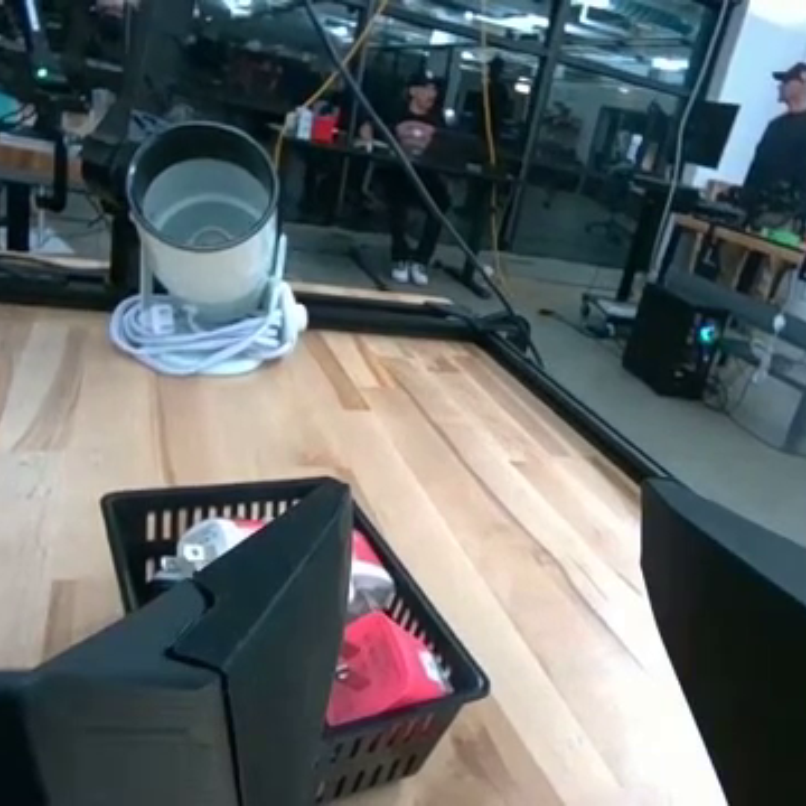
Q: By how much, and which way, is the basket at pixel [379, 748] off to the side of the gripper in cm?
A: Left: 3.3 centimetres
Q: Camera frame question: should the TCP go up or down to point at the basket at pixel [379, 748]?
A: Down
Q: Distance the end effector must still advance to come level with the basket at pixel [379, 748] in cm?
A: 9.9 centimetres
